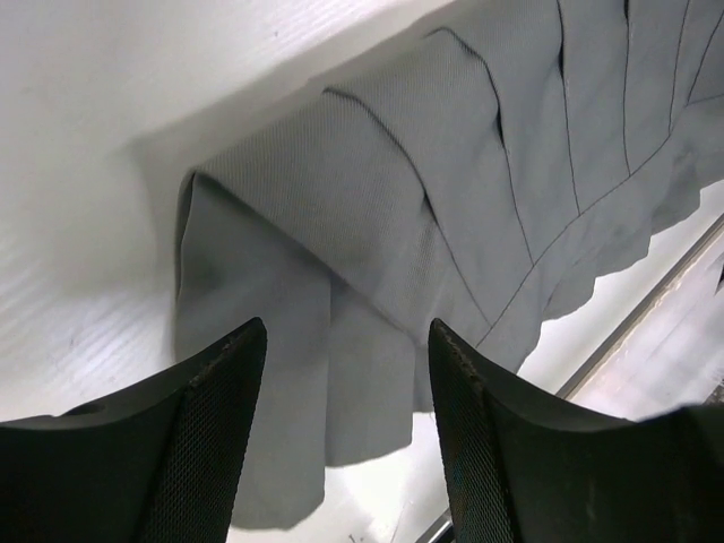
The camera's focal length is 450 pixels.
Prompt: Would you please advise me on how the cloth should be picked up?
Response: Pinch a raised fold or loose edge gently between the fingers and lift slowly so the layers don't snag or slip.

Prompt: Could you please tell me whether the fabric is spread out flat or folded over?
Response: It is folded over on itself, with overlapping layers.

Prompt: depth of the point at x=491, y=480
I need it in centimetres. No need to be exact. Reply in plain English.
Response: It's roughly 7 centimeters from the lens.

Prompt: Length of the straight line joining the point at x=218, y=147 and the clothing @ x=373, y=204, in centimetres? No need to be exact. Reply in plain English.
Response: Roughly 6 centimeters.

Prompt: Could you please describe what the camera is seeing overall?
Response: A piece of grey, finely ribbed fabric with dark seam-like lines lies on a pale, glossy surface. Two black gripper fingers reach in from the bottom of the view, and a straight edge or strip runs diagonally at the lower right.

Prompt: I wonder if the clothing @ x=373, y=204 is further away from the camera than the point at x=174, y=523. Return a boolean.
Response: True

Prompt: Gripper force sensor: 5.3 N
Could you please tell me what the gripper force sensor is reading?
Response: 5.3 N

